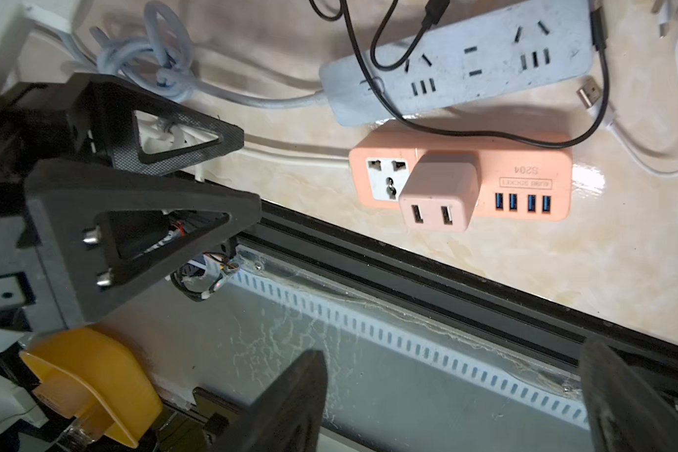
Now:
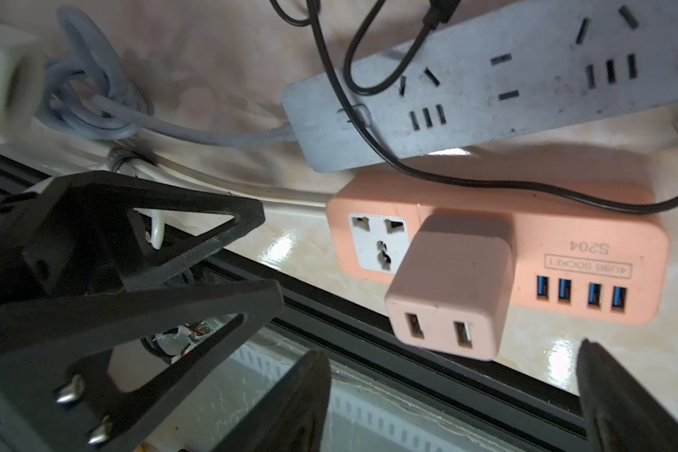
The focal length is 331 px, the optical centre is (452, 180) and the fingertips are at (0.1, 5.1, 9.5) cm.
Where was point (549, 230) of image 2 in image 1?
[501, 160]
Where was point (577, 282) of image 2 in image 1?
[520, 195]
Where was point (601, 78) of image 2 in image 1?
[530, 63]
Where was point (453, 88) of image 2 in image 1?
[440, 67]
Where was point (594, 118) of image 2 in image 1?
[526, 88]
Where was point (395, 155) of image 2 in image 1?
[400, 112]
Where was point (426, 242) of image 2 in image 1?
[421, 167]
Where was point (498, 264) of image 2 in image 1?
[467, 177]
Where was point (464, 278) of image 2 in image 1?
[446, 184]
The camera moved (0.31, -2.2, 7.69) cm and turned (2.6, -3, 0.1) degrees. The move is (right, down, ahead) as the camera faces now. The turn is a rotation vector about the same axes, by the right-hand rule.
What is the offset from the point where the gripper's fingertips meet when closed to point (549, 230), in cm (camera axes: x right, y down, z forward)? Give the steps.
In image 1: (501, 160)
Lens distortion: small, but non-square pixels can throw off triangulation
Estimated depth ~ 14.1 cm
Right of the camera = (x - centre x) * depth / focal length = (549 - 452) * 14.1 / 331 = 4.1 cm
Down from the camera = (y - centre y) * depth / focal length = (230 - 180) * 14.1 / 331 = 2.1 cm
From the fingertips = (right, down, depth) - fingertips = (4.1, 2.1, 14.1) - (0.1, 5.1, 9.5) = (4.0, -3.0, 4.6) cm
Is that point where the fingertips would close? no
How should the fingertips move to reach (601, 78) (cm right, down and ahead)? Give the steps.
In image 1: (530, 63)
Lens distortion: small
Corrected for the turn = (530, 63) rotated by (-2.6, 3, -0.1) degrees = (547, 78)
Parallax in x = 547 - 601 = -54 px
Pixels from centre = 547 - 452 = 95 px
Depth = (focal length * move right - pixels from centre * move ahead) / parallax = (331 * 0.31 - 95 * 7.69) / (-54) = (102.61 - 730.55) / (-54) = -627.94 / (-54) = 11.6 cm
Right of the camera ~ 5.2 cm
Down from the camera ~ -3.3 cm
From the fingertips = (right, down, depth) - fingertips = (5.2, -3.3, 11.6) - (0.1, 5.1, 9.5) = (5.1, -8.4, 2.1) cm
Is that point where the fingertips would close? no
